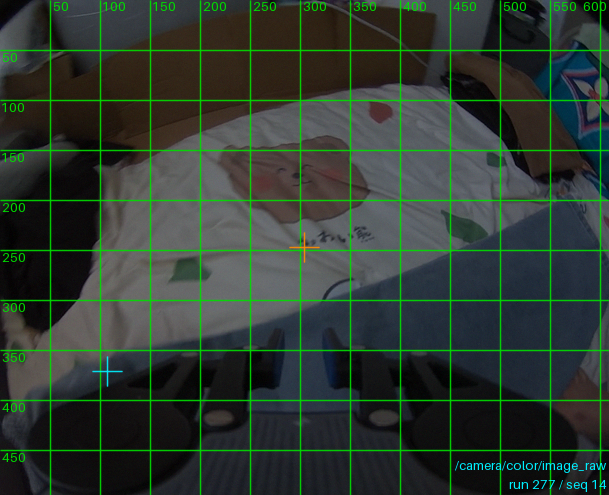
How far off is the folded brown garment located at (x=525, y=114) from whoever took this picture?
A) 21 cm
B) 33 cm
B
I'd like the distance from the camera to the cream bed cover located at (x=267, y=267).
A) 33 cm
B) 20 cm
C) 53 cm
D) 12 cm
A
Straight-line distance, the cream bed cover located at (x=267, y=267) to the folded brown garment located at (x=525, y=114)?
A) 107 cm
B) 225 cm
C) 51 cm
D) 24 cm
C
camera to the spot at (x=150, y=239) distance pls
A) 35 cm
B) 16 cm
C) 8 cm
A
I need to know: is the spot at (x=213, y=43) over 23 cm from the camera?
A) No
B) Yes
B
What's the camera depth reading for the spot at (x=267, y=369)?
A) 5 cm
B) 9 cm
B
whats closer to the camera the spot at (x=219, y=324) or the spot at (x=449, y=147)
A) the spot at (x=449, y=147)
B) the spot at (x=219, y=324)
B
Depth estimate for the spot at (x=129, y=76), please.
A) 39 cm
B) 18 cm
A
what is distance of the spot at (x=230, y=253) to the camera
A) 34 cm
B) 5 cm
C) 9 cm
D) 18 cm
A
